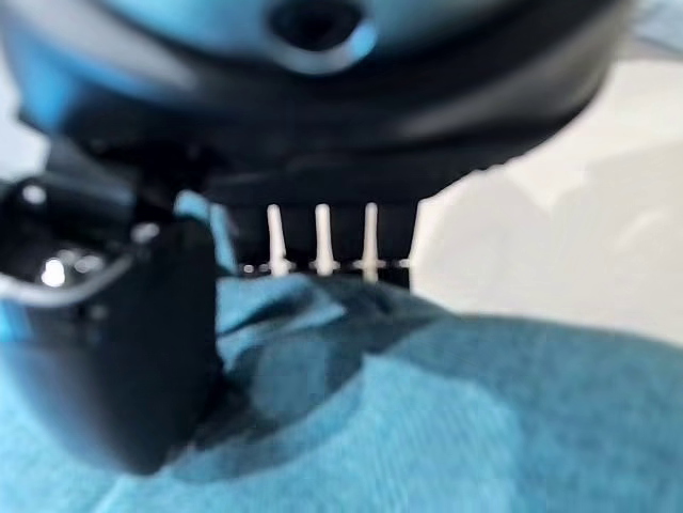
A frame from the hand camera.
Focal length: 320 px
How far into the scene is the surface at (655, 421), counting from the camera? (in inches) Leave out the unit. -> 2.7
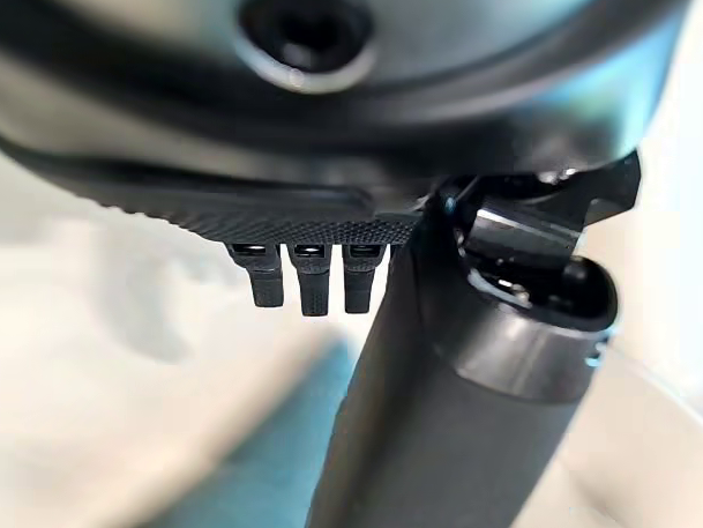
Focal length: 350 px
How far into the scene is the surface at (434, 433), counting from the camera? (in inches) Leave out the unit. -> 2.4
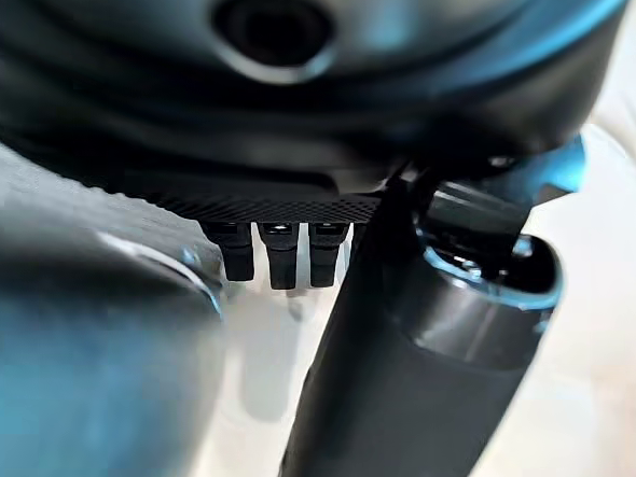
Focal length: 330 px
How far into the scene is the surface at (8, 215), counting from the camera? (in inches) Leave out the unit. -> 4.8
